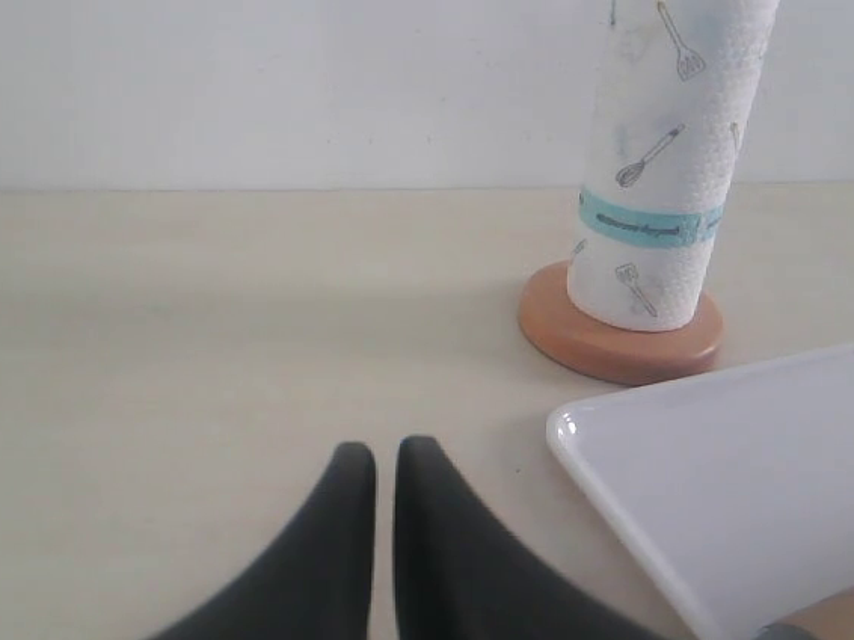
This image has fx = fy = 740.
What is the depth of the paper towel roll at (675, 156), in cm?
37.0
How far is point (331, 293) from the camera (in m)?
0.521
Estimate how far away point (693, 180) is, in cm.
38.2
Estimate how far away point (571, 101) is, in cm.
65.4
